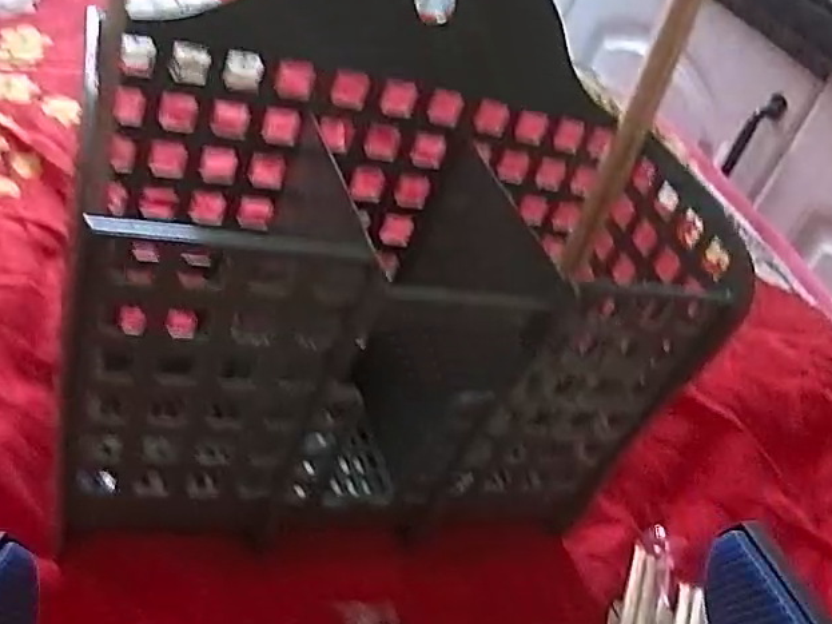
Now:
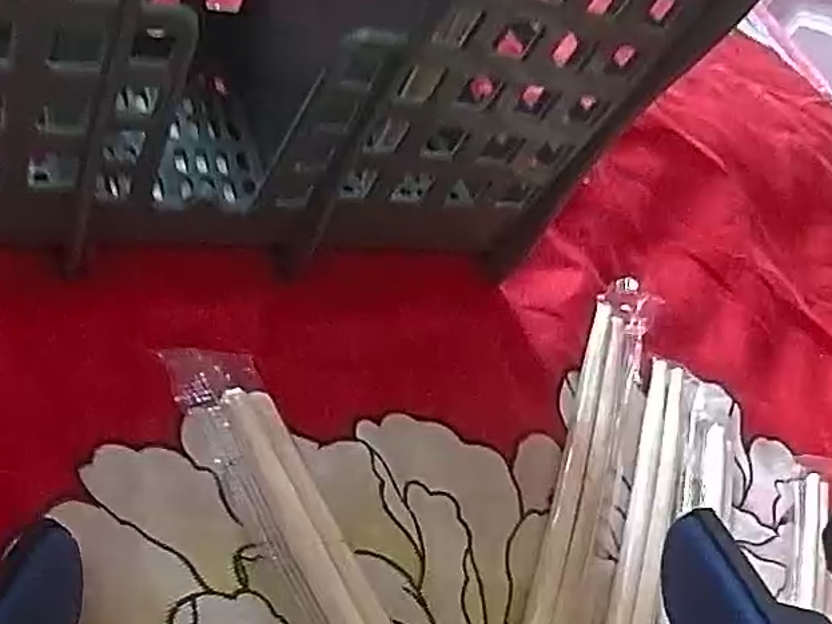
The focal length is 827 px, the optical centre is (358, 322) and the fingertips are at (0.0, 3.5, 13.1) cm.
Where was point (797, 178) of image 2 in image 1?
[807, 416]
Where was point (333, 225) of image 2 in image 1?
[443, 511]
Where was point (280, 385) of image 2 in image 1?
[413, 622]
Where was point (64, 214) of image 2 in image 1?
[261, 512]
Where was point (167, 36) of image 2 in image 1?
[338, 403]
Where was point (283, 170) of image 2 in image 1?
[411, 480]
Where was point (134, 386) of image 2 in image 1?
out of view
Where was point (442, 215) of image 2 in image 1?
[520, 496]
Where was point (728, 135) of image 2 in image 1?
[744, 393]
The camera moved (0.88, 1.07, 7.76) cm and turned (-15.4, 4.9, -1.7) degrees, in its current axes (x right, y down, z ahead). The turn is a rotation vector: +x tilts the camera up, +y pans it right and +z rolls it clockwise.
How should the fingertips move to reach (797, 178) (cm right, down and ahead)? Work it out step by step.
In image 1: (807, 416)
Lens distortion: too large to triangulate
Depth ≈ 29.9 cm
Right of the camera ≈ 17.9 cm
Down from the camera ≈ -5.9 cm
Offset = (right, down, depth) - fingertips = (17.9, -5.9, 29.9) - (0.0, 3.5, 13.1) = (17.9, -9.4, 16.8) cm
Between the fingers? no
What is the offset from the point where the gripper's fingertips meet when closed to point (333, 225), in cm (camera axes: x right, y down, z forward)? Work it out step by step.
In image 1: (443, 511)
Lens distortion: too large to triangulate
Depth ≈ 18.0 cm
Right of the camera = (x - centre x) × depth / focal length = (333 - 358) × 18.0 / 827 = -0.5 cm
Down from the camera = (y - centre y) × depth / focal length = (225 - 322) × 18.0 / 827 = -2.1 cm
Offset = (right, down, depth) - fingertips = (-0.5, -2.1, 18.0) - (0.0, 3.5, 13.1) = (-0.5, -5.6, 4.9) cm
Between the fingers? no
